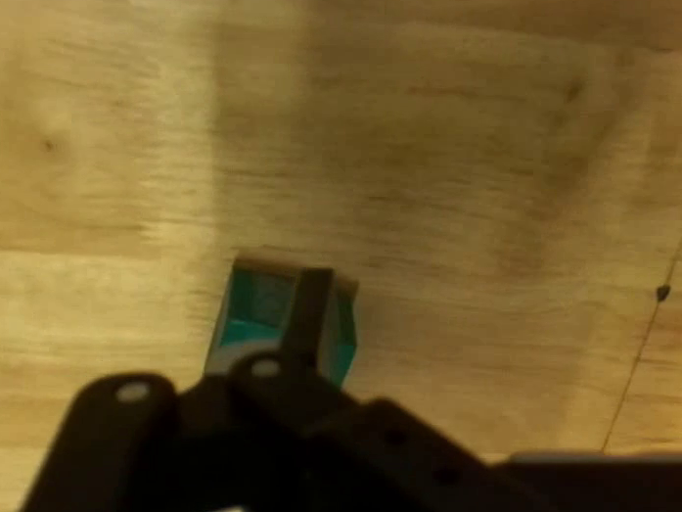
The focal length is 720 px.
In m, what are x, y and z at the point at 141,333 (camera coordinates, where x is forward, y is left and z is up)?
(0.225, 0.060, -0.024)

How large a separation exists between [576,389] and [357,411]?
16.8 cm

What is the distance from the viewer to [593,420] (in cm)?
24.9

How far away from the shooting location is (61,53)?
18.7 centimetres

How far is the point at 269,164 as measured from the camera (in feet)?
0.664

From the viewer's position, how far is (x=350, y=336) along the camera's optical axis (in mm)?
219

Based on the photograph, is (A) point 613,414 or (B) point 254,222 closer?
(B) point 254,222

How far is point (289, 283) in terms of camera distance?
0.213 metres

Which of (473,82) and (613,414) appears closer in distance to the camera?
(473,82)

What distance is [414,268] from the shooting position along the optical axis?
0.717ft

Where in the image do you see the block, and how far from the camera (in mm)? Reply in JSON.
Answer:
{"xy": [256, 298], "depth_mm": 205}

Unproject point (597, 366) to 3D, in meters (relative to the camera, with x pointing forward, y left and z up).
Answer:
(0.239, -0.088, -0.038)

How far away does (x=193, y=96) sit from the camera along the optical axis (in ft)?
0.633

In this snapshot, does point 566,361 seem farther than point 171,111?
Yes

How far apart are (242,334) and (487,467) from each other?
0.118m

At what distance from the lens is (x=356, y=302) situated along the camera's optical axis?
0.223 m

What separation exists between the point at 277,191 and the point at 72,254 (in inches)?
2.41

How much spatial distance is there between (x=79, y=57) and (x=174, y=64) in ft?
0.075
